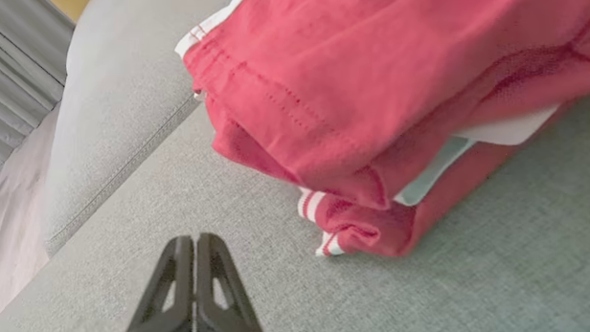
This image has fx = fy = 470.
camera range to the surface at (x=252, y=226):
24.1 cm
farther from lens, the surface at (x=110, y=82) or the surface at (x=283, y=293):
the surface at (x=110, y=82)
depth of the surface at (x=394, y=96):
15.0 cm
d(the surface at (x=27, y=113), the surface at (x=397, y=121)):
381.6 cm
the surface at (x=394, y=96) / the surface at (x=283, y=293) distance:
9.5 cm
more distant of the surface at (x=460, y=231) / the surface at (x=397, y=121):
the surface at (x=460, y=231)
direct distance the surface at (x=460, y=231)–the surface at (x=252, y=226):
10.0 cm
